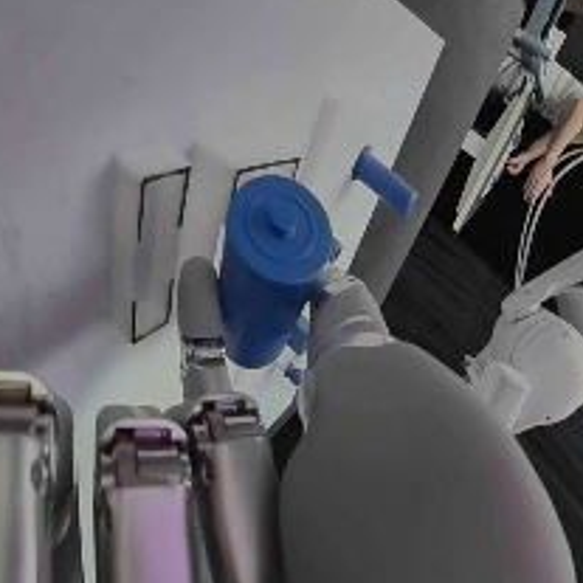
How far from the camera would you say the spot at pixel (x=325, y=167) is?
A. 19.9 centimetres
B. 41.2 centimetres
C. 9.6 centimetres
-> A
Checking: how far is the spot at pixel (x=192, y=173) from my camera right now?
A. 11.4 centimetres
B. 2.5 centimetres
C. 5.4 centimetres
-> A
Verify: the spot at pixel (x=167, y=226) has smaller depth from the camera than the spot at pixel (x=460, y=274).
A. No
B. Yes
-> B
Can you measure the spot at pixel (x=167, y=226) to the spot at pixel (x=325, y=167)?
A. 17.2 centimetres
B. 10.7 centimetres
-> B
Is the spot at pixel (x=142, y=156) further away from the camera than the spot at pixel (x=550, y=370)?
A. Yes
B. No
-> B
How far away does the spot at pixel (x=257, y=40) sit from the point where this was shot?
A. 17.4 centimetres
B. 24.6 centimetres
C. 12.3 centimetres
-> C
How long would a straight line from the spot at pixel (x=550, y=370) to the spot at pixel (x=257, y=40) be?
A. 55.8 centimetres
B. 100.3 centimetres
C. 31.1 centimetres
D. 17.3 centimetres
-> C
